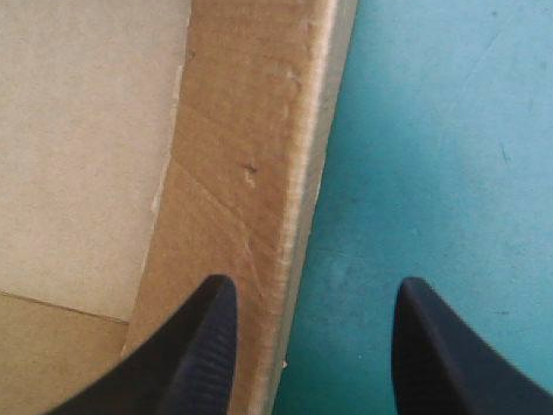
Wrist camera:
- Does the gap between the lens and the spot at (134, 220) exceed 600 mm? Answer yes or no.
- No
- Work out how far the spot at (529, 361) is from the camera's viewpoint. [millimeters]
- 237 mm
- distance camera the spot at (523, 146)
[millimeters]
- 220 mm
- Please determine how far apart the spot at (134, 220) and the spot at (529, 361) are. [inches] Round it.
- 7 in
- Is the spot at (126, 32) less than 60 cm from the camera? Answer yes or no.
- Yes
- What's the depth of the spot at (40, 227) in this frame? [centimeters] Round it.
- 26 cm
